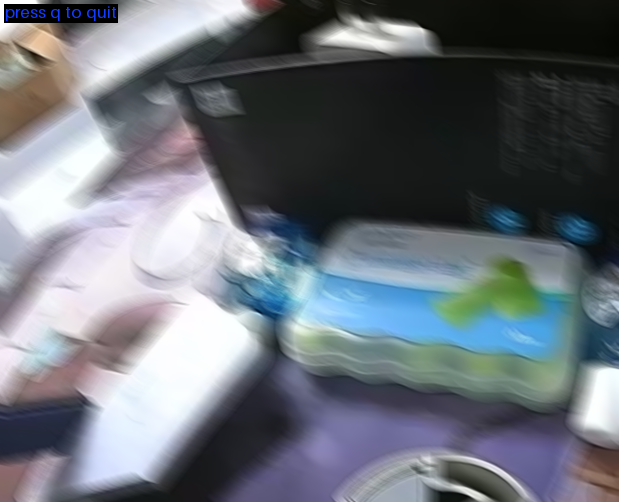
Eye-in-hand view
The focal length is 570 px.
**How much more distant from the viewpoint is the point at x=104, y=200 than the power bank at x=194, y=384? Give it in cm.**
14 centimetres.

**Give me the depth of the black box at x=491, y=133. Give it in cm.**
Depth: 15 centimetres.

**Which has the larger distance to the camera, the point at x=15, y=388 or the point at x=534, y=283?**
The point at x=15, y=388 is deeper.

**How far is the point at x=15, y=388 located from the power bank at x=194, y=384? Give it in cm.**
I'd say 11 centimetres.

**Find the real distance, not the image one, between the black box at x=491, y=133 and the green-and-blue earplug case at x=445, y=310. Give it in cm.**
Around 5 centimetres.

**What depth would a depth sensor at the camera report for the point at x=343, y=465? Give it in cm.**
About 14 centimetres.

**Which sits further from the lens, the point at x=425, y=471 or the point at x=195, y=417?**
The point at x=195, y=417 is deeper.

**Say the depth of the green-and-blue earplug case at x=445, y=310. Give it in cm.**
Estimated at 15 centimetres.

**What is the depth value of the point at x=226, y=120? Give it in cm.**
It's about 18 centimetres away.

